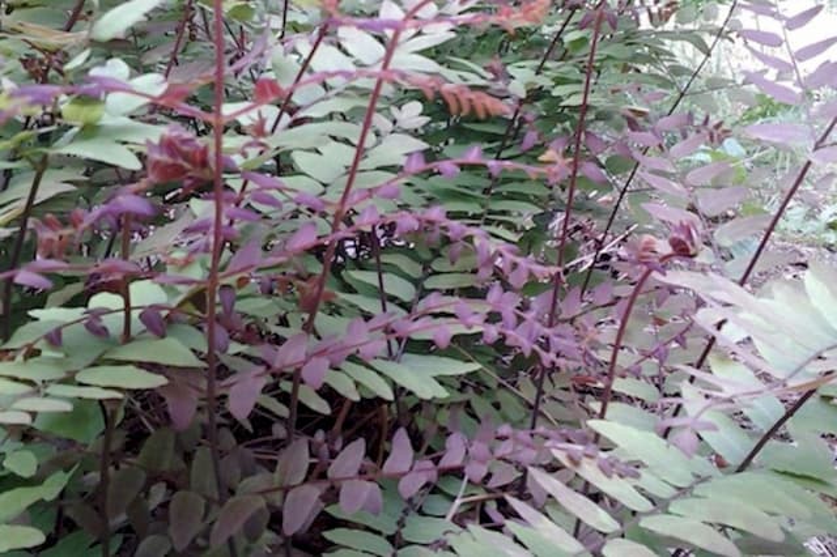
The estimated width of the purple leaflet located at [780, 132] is 0.5 inches.
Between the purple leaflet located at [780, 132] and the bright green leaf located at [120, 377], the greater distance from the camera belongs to the purple leaflet.
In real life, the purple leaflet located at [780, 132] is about 1.7 inches long.
